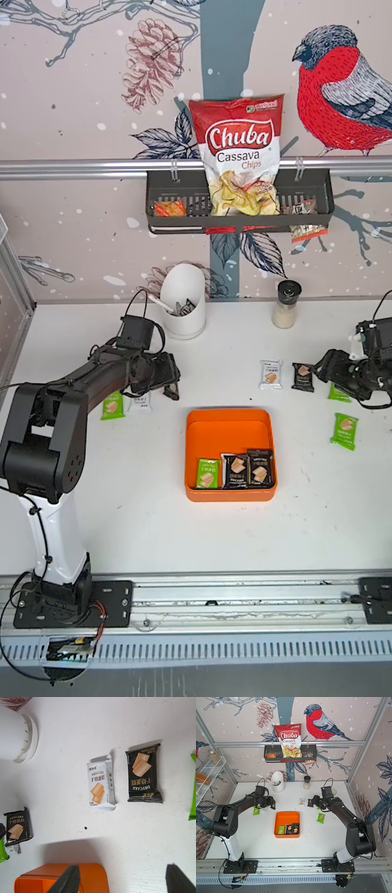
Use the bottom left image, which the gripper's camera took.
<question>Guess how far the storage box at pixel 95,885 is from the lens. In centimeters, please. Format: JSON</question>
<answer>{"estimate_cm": 23.2}</answer>
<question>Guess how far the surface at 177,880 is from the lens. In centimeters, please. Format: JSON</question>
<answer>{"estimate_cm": 7.5}</answer>
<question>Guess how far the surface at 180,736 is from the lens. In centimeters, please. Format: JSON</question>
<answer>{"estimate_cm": 18.2}</answer>
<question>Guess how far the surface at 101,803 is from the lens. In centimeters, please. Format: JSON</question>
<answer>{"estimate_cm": 24.6}</answer>
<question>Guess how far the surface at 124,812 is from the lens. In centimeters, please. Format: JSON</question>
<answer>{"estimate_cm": 23.5}</answer>
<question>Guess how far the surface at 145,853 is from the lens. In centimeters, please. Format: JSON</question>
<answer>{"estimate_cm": 21.3}</answer>
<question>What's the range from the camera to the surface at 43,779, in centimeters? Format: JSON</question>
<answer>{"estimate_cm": 37.0}</answer>
